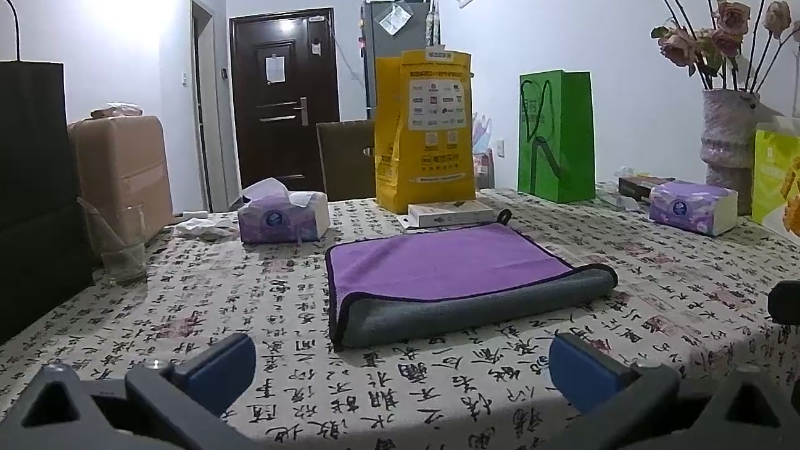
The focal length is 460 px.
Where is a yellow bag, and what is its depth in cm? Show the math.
Position in the image: (424, 162)
Edge pixels: (375, 132), (471, 128)
Span in the image = √((471 − 375)² + (132 − 128)²) = 96 px
Physical span ≈ 19.3 cm
Distance from the camera = focal length × physical span / span in the image = 460 × 19.3 / 96 = 92.5 cm
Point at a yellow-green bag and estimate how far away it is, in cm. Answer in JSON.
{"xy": [798, 187], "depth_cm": 51.6}
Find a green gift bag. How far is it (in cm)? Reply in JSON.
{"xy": [554, 100], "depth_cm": 87.4}
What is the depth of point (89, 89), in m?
2.540
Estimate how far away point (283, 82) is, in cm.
479.4
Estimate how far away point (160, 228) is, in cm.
80.2
